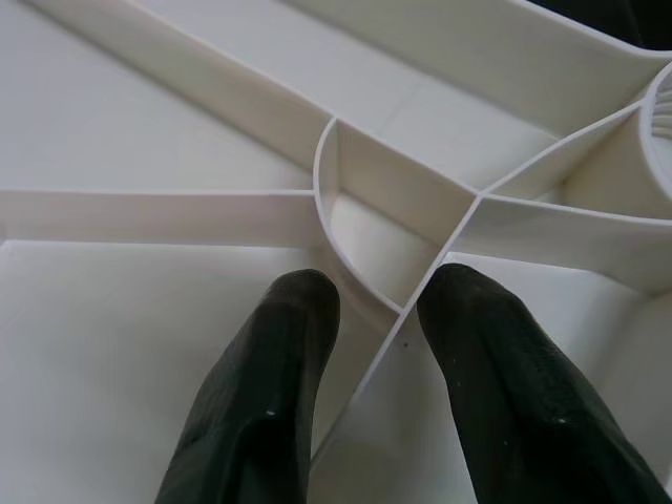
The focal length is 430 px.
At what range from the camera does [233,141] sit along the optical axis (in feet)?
0.471

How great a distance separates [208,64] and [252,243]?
0.056 metres

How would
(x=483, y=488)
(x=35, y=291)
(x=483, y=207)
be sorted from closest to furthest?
(x=483, y=488)
(x=483, y=207)
(x=35, y=291)

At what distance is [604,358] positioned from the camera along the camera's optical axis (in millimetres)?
105

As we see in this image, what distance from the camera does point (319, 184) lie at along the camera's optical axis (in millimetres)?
110

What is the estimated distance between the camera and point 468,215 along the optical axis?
9.3 cm

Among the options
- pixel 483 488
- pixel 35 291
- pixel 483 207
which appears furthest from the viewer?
pixel 35 291

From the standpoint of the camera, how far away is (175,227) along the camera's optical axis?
0.400ft

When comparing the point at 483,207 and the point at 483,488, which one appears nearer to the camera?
the point at 483,488

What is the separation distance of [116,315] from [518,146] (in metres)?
0.130

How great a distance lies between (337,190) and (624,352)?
0.085 metres

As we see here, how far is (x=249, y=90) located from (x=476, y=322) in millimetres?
94

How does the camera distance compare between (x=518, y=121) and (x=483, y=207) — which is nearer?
(x=483, y=207)

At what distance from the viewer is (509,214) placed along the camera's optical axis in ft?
0.304

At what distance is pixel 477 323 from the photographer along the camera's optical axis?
7.1 cm

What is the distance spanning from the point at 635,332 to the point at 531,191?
0.141 ft

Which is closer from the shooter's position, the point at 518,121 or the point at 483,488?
the point at 483,488

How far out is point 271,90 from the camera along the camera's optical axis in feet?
0.390

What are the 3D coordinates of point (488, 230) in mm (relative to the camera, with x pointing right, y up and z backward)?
(35, 5, -101)

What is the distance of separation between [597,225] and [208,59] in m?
0.113

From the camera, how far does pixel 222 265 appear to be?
0.127 metres

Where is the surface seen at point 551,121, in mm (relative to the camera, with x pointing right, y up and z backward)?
(65, 40, -131)

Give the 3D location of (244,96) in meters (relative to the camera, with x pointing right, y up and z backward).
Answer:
(-0.029, 0.047, -0.130)
